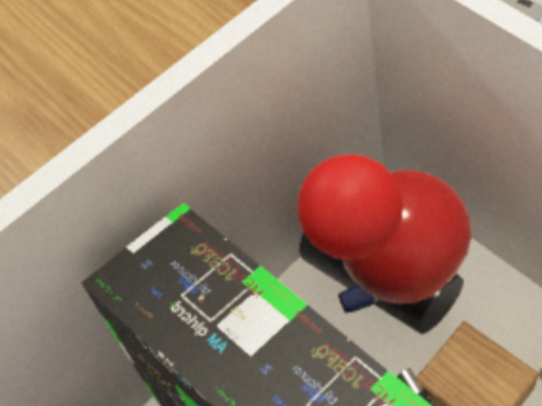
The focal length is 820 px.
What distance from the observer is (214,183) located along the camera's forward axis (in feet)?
1.554

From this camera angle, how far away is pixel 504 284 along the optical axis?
21.93 inches

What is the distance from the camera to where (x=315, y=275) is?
0.588 metres

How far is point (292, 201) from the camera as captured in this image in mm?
546

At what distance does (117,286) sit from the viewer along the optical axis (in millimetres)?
414

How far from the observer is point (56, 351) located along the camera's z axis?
18.04 inches

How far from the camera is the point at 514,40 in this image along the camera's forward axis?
39.8 centimetres
